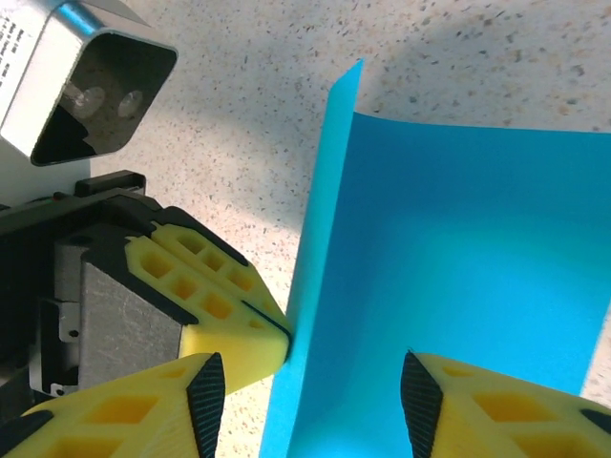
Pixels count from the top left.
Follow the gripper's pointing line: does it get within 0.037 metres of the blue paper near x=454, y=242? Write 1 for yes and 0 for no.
0
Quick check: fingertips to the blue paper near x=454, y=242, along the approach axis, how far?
7.3 centimetres forward.
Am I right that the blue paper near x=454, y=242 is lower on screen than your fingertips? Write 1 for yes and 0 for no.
0.
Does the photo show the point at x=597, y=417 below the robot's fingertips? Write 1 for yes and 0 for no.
1.
